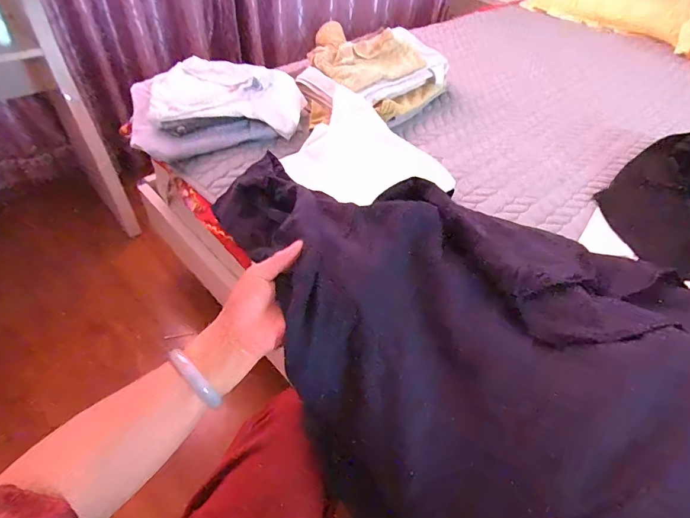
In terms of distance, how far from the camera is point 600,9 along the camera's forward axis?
1.530 m

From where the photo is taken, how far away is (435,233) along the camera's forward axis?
486 mm

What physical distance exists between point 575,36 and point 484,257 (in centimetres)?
138.2

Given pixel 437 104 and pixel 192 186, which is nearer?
pixel 192 186

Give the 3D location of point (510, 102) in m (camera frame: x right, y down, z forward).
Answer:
(0.416, -0.394, 1.002)

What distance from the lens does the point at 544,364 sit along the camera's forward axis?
0.431 m

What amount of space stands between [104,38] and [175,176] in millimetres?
837

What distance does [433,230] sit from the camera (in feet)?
1.597

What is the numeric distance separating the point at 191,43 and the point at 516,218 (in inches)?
53.79

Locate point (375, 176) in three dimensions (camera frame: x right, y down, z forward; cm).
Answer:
(5.2, -13.7, 66.7)

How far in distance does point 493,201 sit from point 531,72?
0.712 meters

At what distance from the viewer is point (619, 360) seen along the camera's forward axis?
1.327 feet

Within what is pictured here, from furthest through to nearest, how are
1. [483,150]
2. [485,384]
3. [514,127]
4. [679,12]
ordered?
[679,12] > [514,127] > [483,150] > [485,384]

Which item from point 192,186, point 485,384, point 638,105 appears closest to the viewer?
point 485,384

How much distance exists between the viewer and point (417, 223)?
0.486m

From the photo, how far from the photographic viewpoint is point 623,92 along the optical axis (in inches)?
42.78

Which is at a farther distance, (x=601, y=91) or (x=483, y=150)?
(x=601, y=91)

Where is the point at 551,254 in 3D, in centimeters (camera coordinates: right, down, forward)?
(27.3, -0.6, 52.6)

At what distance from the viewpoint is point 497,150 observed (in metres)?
0.834

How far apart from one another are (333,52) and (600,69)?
89.0 centimetres

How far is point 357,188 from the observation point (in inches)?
24.66

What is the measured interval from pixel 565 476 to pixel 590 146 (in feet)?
2.425

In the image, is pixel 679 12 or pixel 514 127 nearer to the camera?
pixel 514 127
